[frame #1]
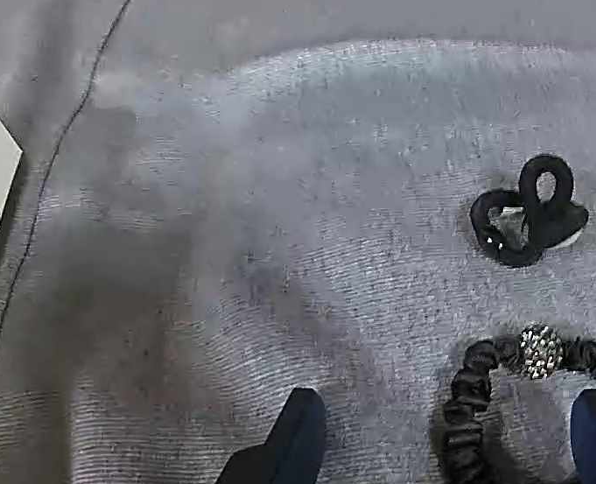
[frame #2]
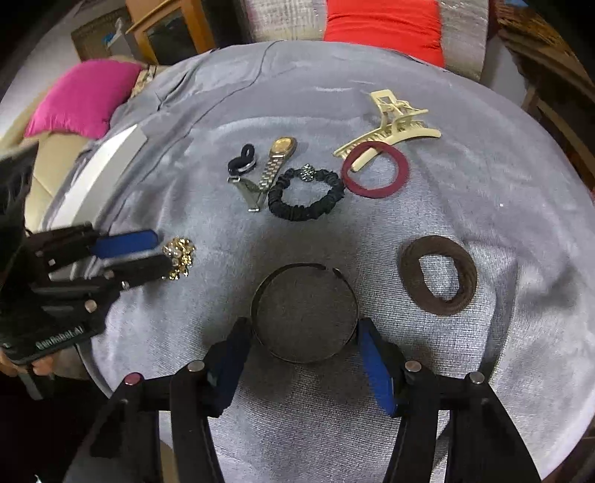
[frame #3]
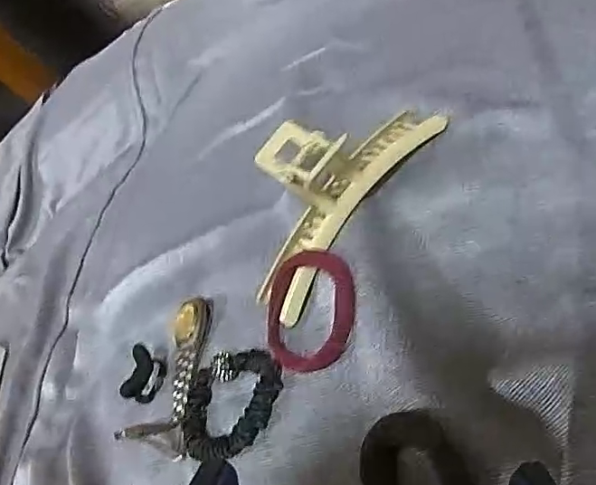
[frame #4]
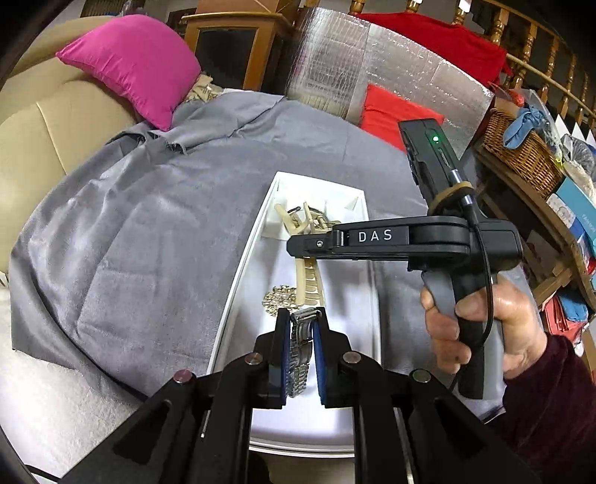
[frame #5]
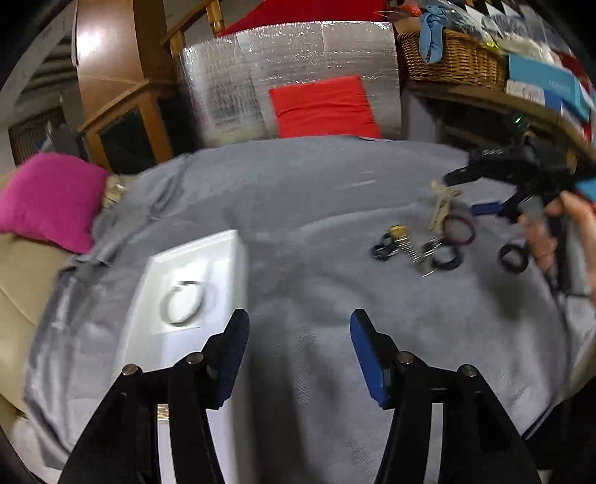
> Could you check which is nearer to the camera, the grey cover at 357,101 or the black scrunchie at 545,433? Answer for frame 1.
The black scrunchie.
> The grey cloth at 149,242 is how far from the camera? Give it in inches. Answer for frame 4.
9.6 in.
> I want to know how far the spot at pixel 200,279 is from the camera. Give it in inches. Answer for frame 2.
6.1 in.
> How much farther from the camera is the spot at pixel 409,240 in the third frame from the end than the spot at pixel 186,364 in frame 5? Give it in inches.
6.7 in.
